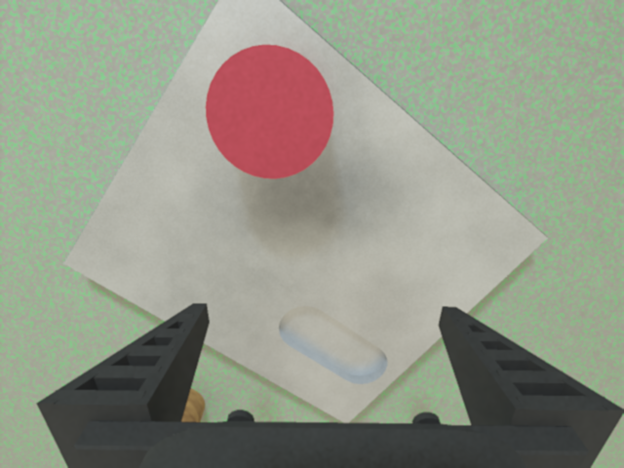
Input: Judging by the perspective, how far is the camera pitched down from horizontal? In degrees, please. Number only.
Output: 68
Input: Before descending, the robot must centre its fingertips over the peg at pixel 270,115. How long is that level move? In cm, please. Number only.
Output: 6.1
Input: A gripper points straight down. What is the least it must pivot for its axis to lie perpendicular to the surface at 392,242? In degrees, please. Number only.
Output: 0
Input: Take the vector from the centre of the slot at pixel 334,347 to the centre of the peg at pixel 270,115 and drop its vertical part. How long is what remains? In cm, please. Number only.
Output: 11.6
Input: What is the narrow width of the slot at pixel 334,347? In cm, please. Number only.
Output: 2.6
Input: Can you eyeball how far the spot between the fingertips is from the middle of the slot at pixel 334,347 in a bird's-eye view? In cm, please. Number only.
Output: 5.5
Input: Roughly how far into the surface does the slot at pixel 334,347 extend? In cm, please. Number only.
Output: 0.6
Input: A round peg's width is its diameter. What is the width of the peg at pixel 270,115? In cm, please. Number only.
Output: 4.0
